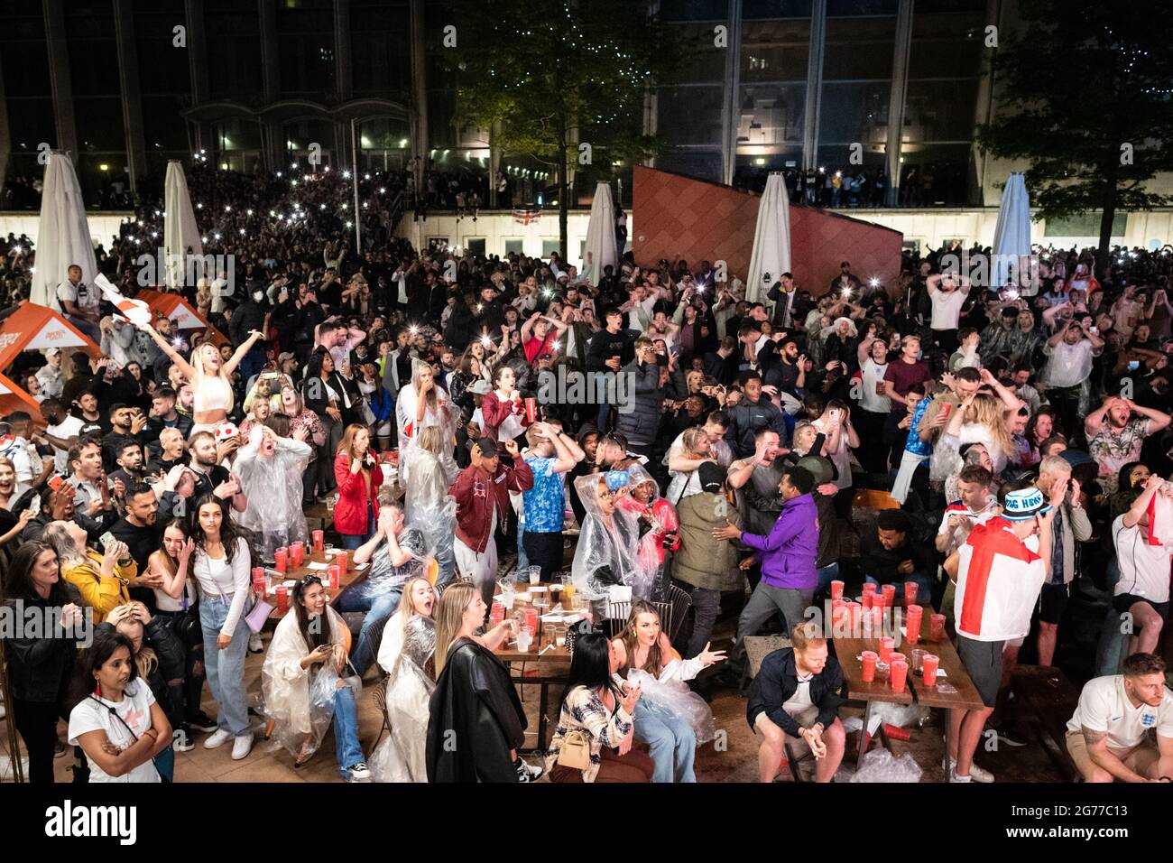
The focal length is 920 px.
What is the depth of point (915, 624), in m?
5.24
